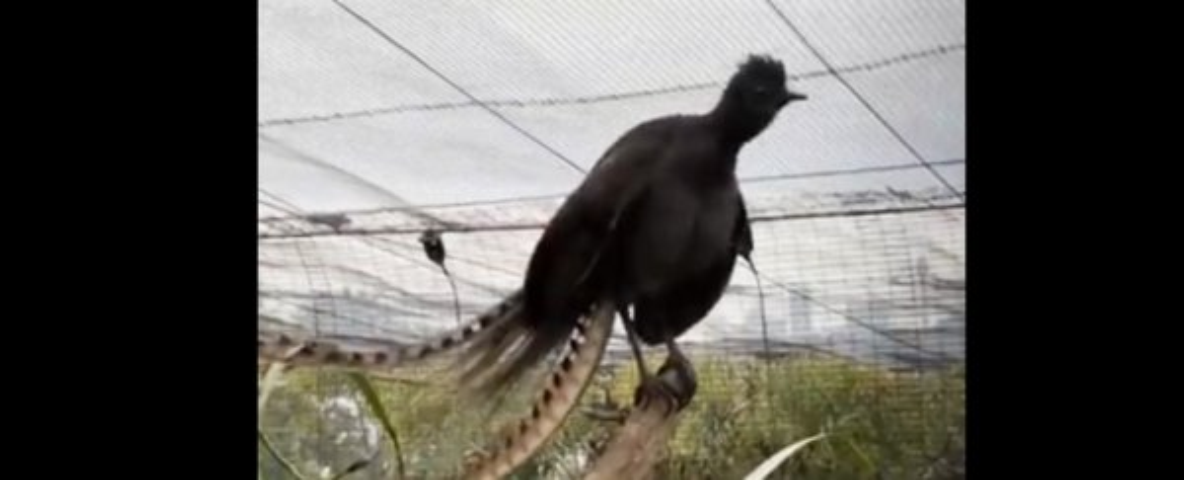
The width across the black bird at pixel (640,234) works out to twenty-one centimetres.
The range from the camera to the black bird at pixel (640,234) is two hundred sixty-three centimetres.
